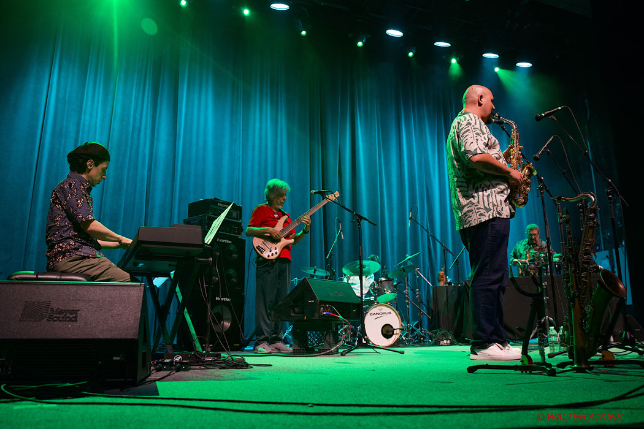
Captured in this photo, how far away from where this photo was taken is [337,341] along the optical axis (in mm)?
4375

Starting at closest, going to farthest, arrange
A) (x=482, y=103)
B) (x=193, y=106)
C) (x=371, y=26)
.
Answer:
(x=482, y=103) < (x=193, y=106) < (x=371, y=26)

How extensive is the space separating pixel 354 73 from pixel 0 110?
503 centimetres

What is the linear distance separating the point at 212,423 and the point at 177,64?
6.25m

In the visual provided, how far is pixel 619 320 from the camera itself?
495cm

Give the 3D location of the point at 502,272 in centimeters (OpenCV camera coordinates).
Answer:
(109, 35, 279)

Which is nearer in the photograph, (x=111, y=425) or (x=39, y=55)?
(x=111, y=425)

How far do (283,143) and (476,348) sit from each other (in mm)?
4732

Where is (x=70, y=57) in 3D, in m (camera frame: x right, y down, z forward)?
(-3.16, -1.97, 5.79)

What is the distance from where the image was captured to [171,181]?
20.0 ft

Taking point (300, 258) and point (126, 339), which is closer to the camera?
point (126, 339)

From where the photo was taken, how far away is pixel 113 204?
5625 millimetres

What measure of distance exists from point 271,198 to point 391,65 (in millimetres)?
4502

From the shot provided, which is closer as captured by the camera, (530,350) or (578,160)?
(530,350)

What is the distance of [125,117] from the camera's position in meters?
5.98

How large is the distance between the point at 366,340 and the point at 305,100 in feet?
13.4

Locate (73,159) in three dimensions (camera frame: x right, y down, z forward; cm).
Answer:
(-144, -32, 267)

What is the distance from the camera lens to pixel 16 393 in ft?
5.08

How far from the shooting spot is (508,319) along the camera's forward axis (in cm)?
570

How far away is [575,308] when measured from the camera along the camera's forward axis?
2.18 meters

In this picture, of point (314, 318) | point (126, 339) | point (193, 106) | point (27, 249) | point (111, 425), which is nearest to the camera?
point (111, 425)

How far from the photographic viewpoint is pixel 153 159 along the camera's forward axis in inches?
237

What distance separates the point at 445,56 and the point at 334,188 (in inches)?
134
